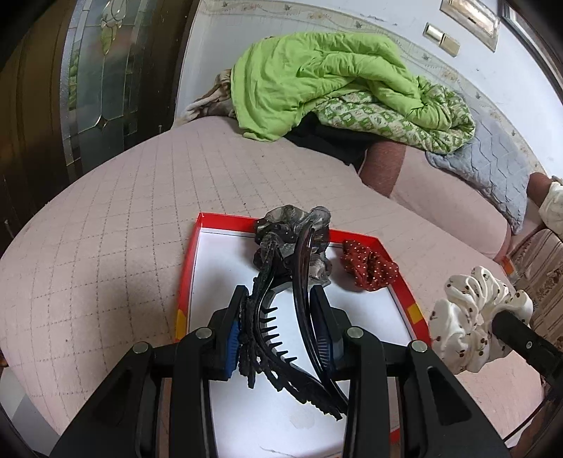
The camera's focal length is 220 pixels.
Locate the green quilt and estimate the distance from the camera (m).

(317, 78), 0.49m

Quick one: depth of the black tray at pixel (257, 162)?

Not in view.

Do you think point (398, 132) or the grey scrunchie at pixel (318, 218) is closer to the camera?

The grey scrunchie at pixel (318, 218).

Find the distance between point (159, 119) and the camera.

0.77m.

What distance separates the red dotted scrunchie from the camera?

0.25m.

